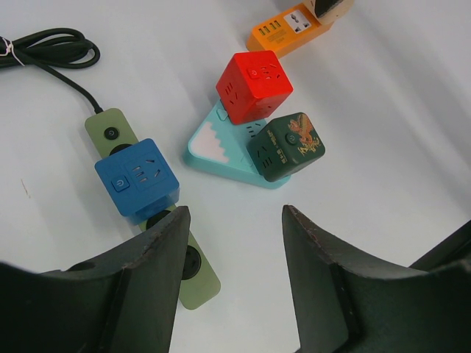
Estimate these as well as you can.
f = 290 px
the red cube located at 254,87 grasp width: 82 mm.
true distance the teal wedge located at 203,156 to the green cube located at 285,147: 98 mm.
